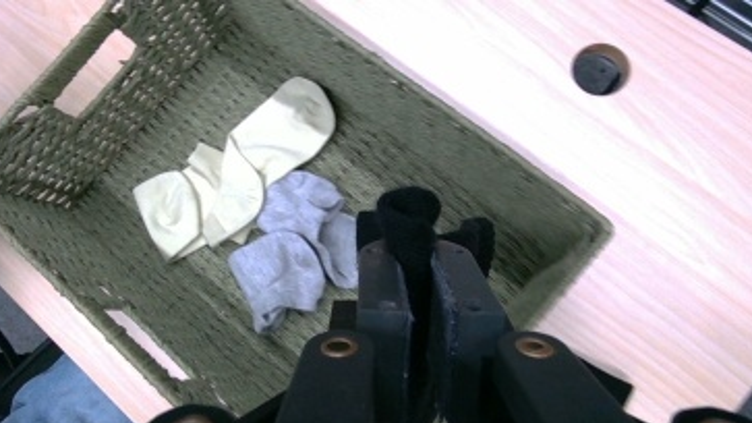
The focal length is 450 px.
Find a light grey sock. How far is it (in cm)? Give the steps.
Position in the image: (274, 264)
Endpoints: (244, 292), (318, 263)
Apparent span = √((318 - 244)² + (292 - 263)²) = 79 px
True span ≈ 6.8 cm
Distance from the camera = focal length · true span / apparent span = 450 · 6.8 / 79 = 38.7 cm
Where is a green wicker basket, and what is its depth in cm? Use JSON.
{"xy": [50, 173], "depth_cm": 38.5}
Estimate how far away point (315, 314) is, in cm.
39.5
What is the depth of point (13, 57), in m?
0.48
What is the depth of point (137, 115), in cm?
42.0
